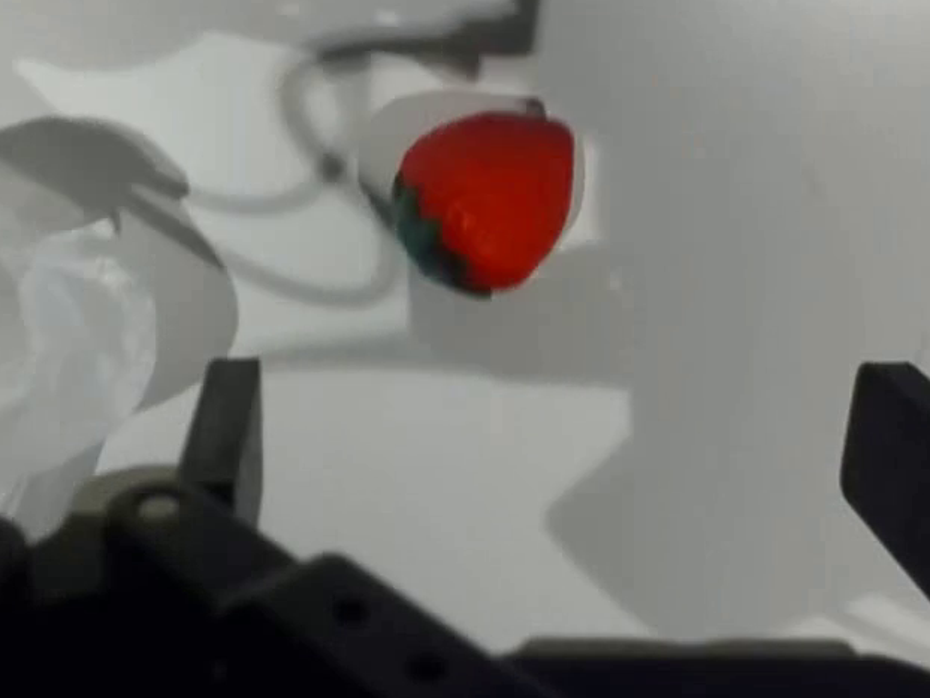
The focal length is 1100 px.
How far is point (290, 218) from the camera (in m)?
0.312
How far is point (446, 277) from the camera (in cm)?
27.3
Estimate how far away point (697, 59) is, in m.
0.282
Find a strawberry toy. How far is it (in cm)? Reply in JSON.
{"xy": [483, 184], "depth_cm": 26.1}
